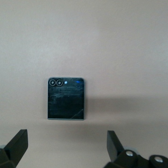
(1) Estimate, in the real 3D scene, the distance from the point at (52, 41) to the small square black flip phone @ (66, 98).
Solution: The straight-line distance between the point at (52, 41) and the small square black flip phone @ (66, 98) is 11.6 cm.
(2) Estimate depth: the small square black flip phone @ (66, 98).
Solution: From where the picture was taken, the small square black flip phone @ (66, 98) is about 26.3 cm away.
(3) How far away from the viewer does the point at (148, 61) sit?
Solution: The z-distance from the camera to the point at (148, 61) is 27.3 cm.
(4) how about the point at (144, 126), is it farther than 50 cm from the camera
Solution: no
